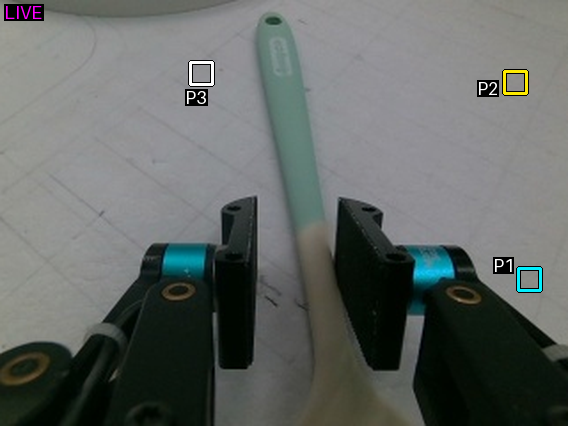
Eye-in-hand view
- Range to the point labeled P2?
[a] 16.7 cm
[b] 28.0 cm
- a
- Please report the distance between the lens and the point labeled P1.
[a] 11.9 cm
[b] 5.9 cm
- a
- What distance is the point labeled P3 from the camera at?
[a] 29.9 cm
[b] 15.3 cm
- b
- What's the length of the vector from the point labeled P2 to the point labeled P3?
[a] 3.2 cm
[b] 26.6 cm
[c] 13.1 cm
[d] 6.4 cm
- c
